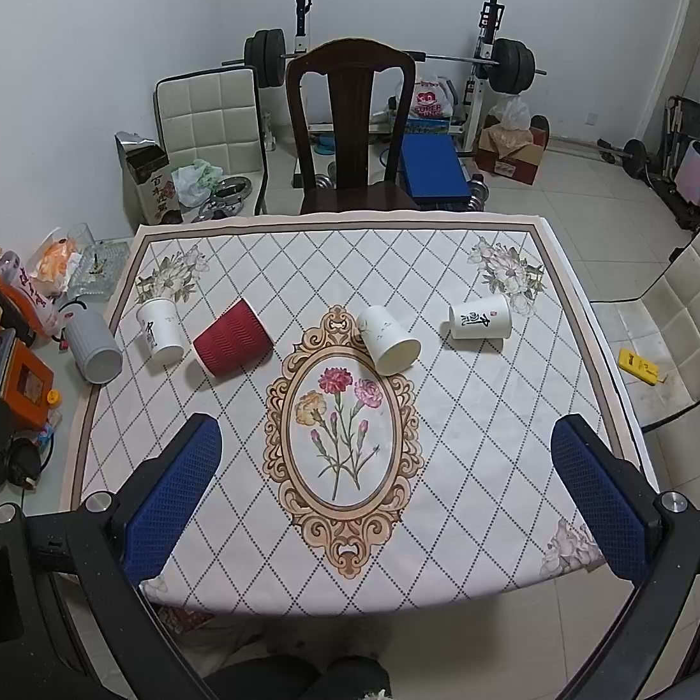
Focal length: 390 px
Were this image turned on its side clockwise, would the white printed cup at x=486, y=318 be shown above or below the red cup at x=235, y=341?
below

Would shifting the red cup at x=235, y=341 a little to the right in the picture bring it closer to the white printed cup at x=486, y=318 there?
yes

